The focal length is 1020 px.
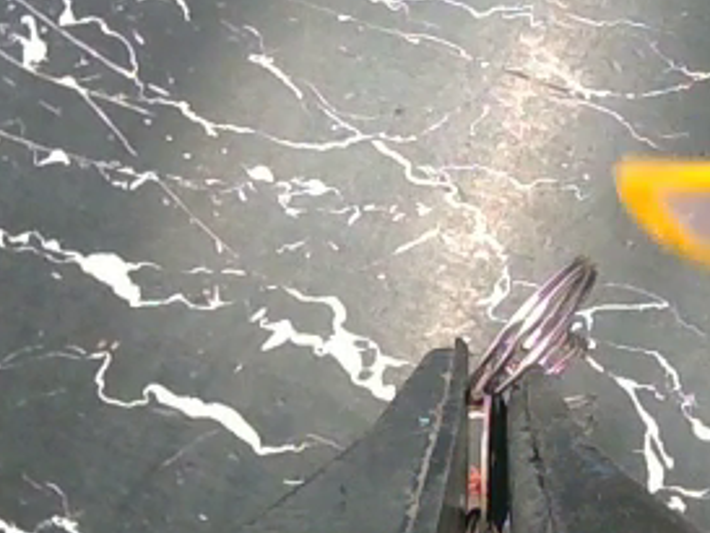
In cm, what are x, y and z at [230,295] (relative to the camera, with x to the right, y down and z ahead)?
(-4.6, 1.1, 39.5)

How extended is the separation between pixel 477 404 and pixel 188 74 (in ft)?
1.009

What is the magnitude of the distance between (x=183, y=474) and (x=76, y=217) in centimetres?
10.8

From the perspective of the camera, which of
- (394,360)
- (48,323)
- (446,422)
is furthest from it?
(48,323)

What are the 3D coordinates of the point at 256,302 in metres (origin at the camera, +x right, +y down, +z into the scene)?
(-0.036, 0.014, 0.392)

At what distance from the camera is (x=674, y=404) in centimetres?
35.6

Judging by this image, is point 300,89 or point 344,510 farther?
point 300,89

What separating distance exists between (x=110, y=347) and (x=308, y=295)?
3.06 inches

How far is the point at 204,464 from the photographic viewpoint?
387 mm

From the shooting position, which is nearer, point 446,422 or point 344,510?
point 344,510

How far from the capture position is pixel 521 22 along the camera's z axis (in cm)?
38.9

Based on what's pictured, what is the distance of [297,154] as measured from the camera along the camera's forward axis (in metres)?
0.398

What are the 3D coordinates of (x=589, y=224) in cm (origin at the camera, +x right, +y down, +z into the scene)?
(8.7, -1.5, 37.2)

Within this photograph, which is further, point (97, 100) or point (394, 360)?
point (97, 100)

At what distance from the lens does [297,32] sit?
0.406 metres

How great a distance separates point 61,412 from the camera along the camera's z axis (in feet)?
1.314

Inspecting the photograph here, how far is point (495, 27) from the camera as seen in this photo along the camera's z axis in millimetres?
391

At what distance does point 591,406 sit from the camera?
362 mm

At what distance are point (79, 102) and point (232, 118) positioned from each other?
0.063 metres

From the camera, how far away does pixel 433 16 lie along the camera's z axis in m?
0.396

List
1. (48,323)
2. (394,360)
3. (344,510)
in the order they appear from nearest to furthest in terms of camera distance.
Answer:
1. (344,510)
2. (394,360)
3. (48,323)

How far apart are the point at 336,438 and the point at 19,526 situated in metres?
0.123

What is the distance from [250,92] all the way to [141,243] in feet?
0.235
